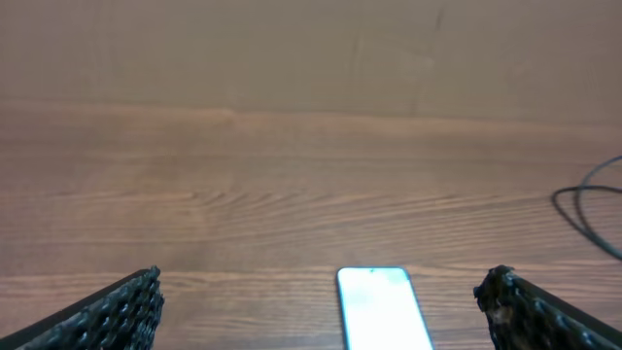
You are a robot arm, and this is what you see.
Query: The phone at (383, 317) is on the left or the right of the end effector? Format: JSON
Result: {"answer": "right"}
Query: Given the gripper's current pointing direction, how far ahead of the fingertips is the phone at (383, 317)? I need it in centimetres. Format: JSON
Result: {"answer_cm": 13.4}
